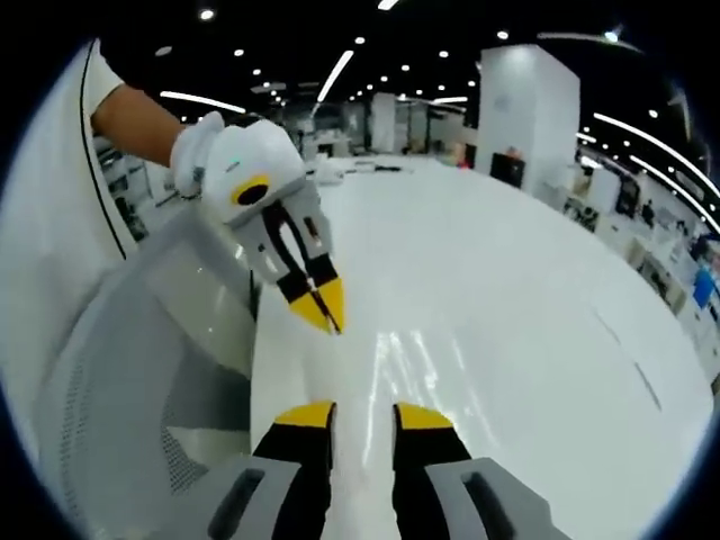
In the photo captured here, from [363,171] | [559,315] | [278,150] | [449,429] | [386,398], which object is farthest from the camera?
[363,171]

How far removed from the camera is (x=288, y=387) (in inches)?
8.54

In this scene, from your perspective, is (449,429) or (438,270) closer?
(449,429)

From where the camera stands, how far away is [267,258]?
6.94 inches

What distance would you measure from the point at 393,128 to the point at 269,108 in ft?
8.319

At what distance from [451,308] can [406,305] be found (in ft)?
0.209

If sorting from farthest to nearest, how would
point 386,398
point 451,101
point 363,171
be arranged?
point 451,101 → point 363,171 → point 386,398

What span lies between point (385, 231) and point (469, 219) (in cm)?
26.2

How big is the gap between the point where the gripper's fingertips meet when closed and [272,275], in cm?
11.6

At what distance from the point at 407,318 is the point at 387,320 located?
0.026 meters

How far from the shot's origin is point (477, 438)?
16.9cm

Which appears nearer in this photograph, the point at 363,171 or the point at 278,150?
the point at 278,150

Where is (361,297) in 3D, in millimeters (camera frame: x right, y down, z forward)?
(1, 15, 327)

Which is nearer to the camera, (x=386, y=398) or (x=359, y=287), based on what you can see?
(x=386, y=398)

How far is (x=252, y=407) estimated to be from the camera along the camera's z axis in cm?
19.3

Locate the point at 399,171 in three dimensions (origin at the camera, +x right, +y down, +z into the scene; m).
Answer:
(0.193, -0.570, 1.070)

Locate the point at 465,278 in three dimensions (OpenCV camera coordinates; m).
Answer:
(0.172, -0.013, 0.365)

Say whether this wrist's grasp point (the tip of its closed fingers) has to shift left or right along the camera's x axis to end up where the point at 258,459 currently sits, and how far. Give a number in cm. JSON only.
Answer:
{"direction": "left", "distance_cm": 4.4}

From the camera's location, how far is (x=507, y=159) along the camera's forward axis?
1863mm

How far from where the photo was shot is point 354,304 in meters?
0.318

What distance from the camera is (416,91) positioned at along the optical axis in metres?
3.336

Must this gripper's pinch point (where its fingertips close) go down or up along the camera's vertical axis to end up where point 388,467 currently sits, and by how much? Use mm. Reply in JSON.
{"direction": "down", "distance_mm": 96}

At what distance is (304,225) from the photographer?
0.174 metres

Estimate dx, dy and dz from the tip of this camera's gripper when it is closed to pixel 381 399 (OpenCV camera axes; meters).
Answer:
(0.009, 0.054, 0.082)

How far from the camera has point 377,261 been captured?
15.79 inches

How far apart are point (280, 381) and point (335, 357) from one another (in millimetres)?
66

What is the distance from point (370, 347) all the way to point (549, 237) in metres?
0.647
